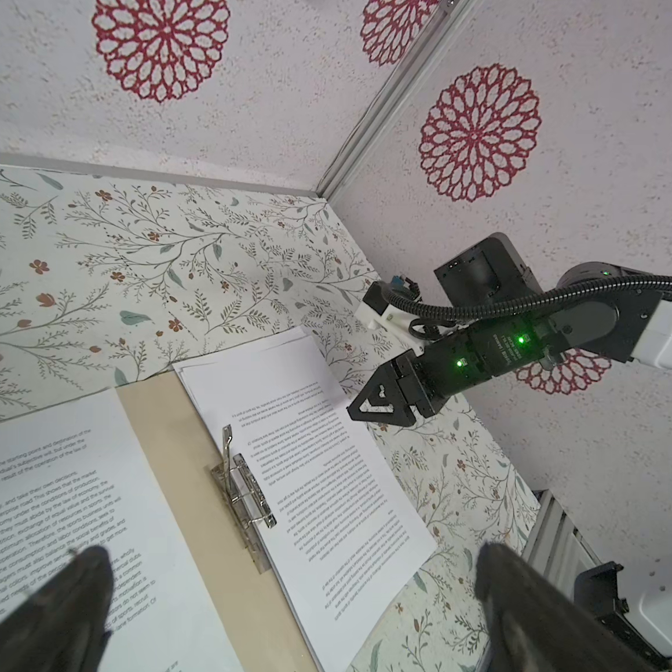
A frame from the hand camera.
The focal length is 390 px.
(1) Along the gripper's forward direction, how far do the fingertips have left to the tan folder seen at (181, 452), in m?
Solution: 0.228 m
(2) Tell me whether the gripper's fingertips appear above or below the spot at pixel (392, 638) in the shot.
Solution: above
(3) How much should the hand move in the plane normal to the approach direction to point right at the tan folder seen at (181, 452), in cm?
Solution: 11.2 cm to the left, 16.4 cm down
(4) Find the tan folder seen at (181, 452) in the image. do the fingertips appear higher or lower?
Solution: lower
